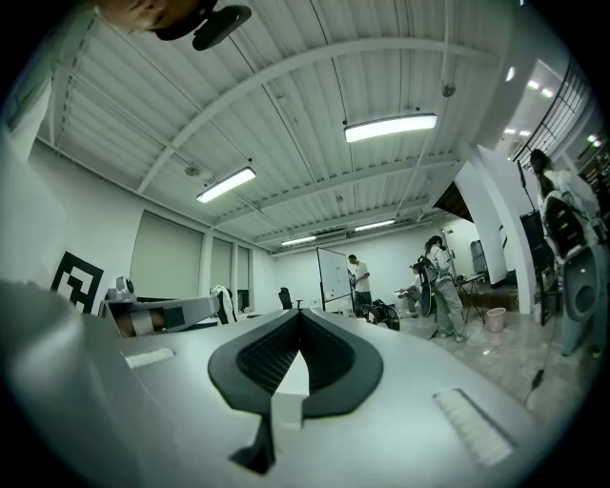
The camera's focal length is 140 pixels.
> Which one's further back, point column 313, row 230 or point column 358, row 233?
point column 358, row 233
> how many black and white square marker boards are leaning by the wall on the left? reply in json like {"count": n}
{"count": 1}
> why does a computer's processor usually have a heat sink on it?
it draws heat away from the chip so it doesn't overheat.
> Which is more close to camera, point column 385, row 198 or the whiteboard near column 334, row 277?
the whiteboard near column 334, row 277
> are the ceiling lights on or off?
they're on
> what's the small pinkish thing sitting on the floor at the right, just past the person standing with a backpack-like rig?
a bucket or bin
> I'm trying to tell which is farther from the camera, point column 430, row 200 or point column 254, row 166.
point column 430, row 200
